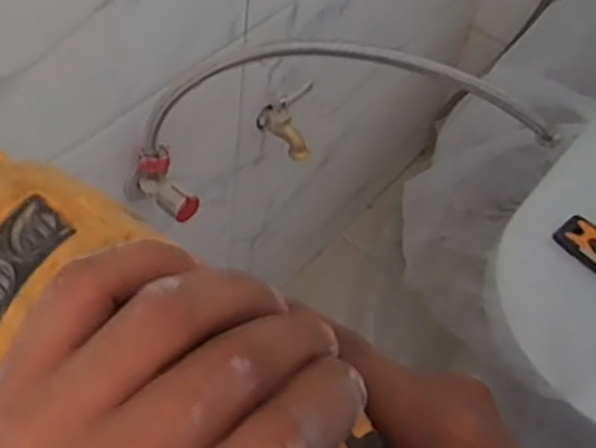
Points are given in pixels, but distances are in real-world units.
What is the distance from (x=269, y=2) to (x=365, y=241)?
0.684 m

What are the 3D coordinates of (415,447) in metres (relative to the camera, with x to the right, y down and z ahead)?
(0.037, 0.070, 0.222)

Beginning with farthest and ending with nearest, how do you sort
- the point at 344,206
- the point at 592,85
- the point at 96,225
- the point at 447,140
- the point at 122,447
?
the point at 344,206 > the point at 447,140 > the point at 592,85 > the point at 96,225 > the point at 122,447

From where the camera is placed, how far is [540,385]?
0.688m

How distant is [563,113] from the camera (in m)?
0.903

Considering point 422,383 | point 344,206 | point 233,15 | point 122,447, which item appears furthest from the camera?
point 344,206

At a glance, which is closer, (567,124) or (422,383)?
(422,383)

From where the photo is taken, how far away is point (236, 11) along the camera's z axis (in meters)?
0.616

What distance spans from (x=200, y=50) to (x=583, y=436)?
0.501 m

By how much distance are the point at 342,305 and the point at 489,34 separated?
0.525m

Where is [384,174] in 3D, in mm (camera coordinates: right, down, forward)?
(159, -91, 1313)

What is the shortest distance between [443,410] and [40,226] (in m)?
0.137

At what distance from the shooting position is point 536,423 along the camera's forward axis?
690 millimetres

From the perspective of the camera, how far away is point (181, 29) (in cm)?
55.9

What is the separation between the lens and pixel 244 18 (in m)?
0.631

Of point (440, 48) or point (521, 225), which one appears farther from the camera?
point (440, 48)

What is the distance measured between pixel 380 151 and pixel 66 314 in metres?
1.159

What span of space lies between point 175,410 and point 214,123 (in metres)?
0.566

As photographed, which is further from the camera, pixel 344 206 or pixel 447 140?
pixel 344 206

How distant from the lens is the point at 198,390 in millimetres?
163

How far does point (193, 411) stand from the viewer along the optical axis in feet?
0.527

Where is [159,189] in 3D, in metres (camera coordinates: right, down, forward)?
(-0.127, -0.031, 0.629)

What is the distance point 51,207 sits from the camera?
0.205 m
